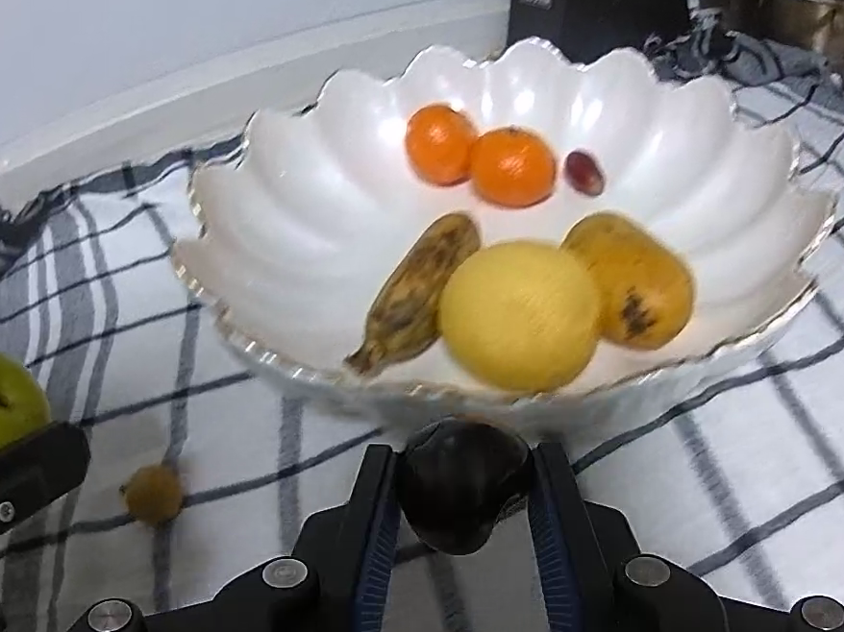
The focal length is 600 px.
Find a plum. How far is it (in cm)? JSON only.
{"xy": [461, 495], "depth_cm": 10.8}
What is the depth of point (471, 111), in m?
0.353
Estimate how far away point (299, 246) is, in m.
0.294
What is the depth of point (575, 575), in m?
0.076
